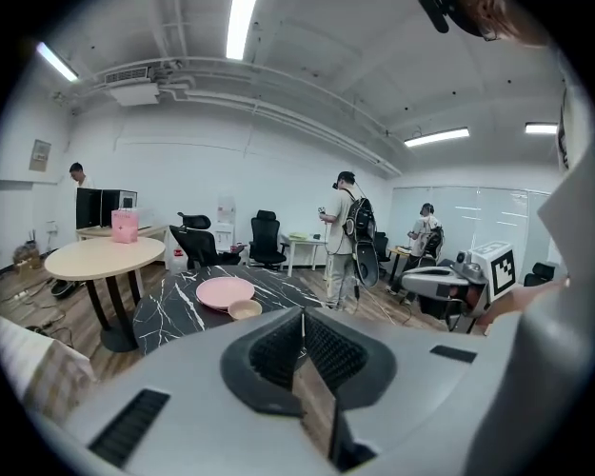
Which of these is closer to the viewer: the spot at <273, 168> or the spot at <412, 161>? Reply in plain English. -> The spot at <273, 168> is nearer the lens.
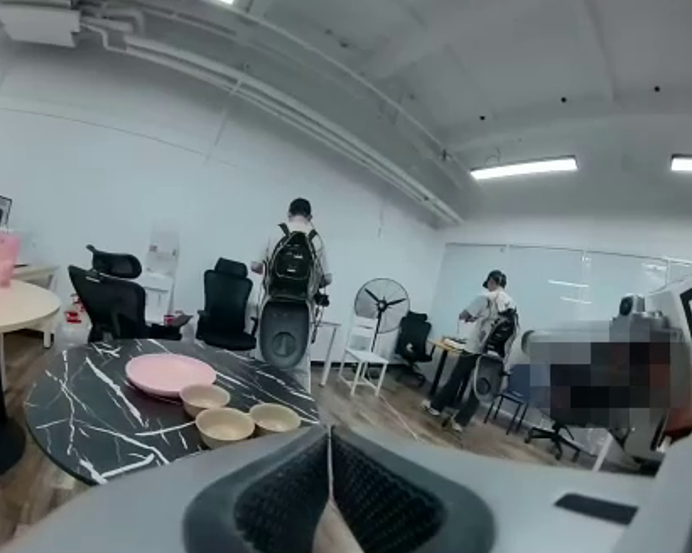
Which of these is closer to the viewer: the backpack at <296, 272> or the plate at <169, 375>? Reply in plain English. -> The plate is nearer the lens.
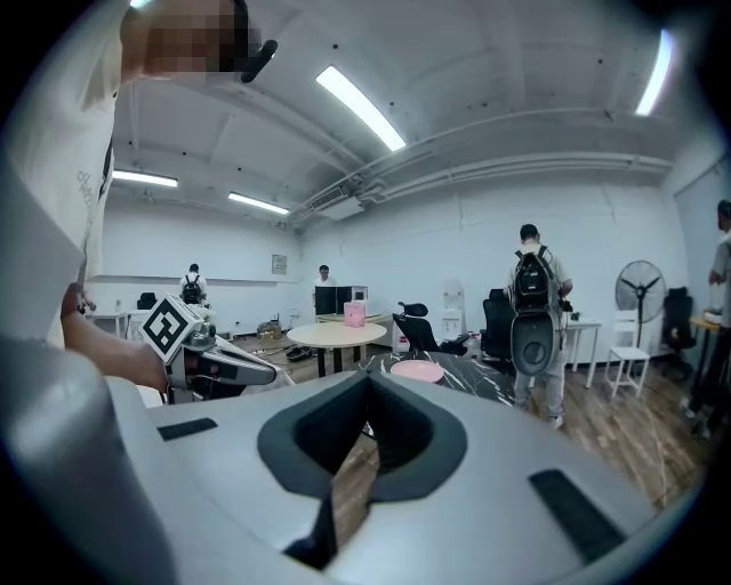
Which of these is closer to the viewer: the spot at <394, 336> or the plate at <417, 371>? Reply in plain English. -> The plate at <417, 371> is nearer the lens.
